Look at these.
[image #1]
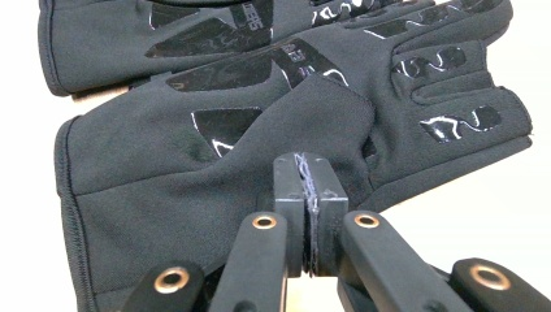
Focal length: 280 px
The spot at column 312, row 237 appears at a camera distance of 78 mm.
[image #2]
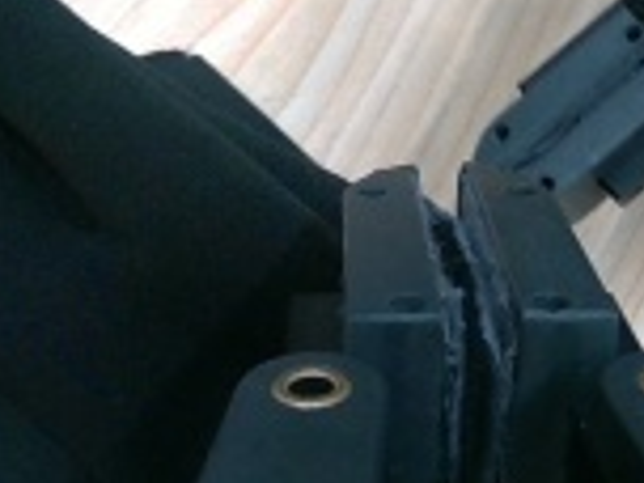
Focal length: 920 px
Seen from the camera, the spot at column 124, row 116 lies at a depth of 182 mm.
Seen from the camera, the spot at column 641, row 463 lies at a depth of 66 mm.
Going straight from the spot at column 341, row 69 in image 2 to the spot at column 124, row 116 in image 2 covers 62 mm.
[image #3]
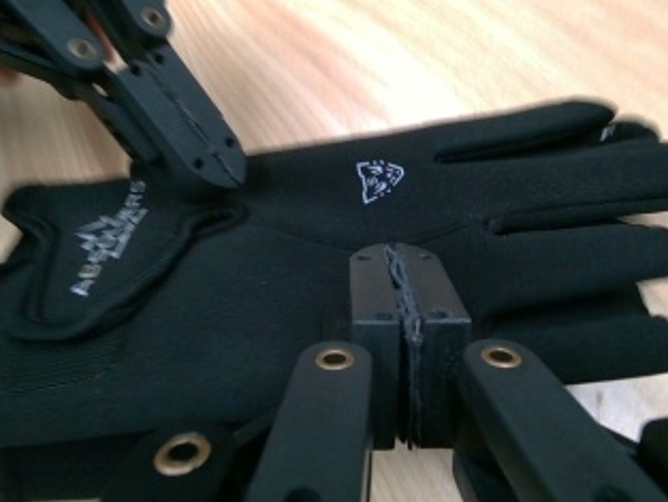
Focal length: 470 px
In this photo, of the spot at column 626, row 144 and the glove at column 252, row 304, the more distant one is the spot at column 626, row 144.
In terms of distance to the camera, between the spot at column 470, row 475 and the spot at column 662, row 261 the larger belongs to the spot at column 662, row 261.
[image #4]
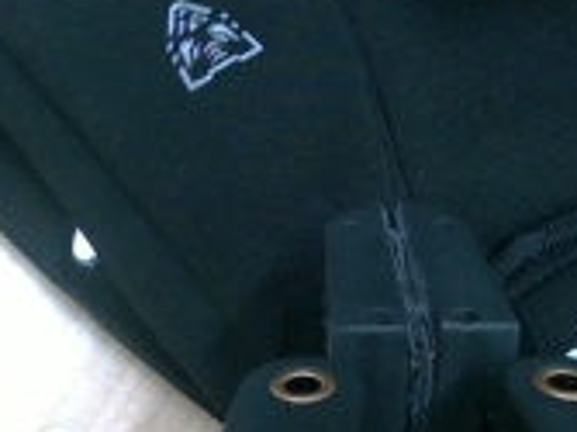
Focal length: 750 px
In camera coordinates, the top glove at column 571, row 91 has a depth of 116 mm.
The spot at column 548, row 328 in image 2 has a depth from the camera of 82 mm.
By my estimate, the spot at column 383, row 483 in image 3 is 122 mm from the camera.
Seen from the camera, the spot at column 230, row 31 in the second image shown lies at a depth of 224 mm.
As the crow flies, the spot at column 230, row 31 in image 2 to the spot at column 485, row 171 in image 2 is 120 mm.
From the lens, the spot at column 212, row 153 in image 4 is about 111 mm away.
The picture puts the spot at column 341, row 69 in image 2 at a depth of 223 mm.
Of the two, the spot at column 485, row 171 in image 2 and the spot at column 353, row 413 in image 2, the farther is the spot at column 485, row 171 in image 2.
